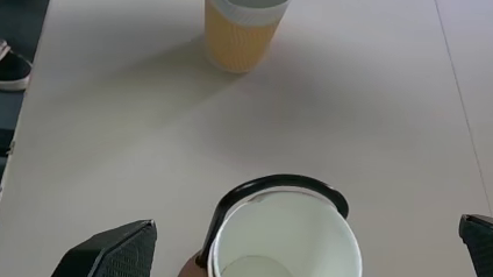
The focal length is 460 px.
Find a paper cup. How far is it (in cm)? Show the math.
Pixel: (240, 23)
Edge pixels: (205, 7), (286, 7)
Size in the image = 286 − 205 = 81 px
Real size ≈ 6.1 cm
Depth = focal length × real size / size in the image = 460 × 6.1 / 81 = 34.6 cm
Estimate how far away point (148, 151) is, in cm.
35.0
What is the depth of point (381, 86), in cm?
43.9
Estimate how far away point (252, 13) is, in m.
0.328
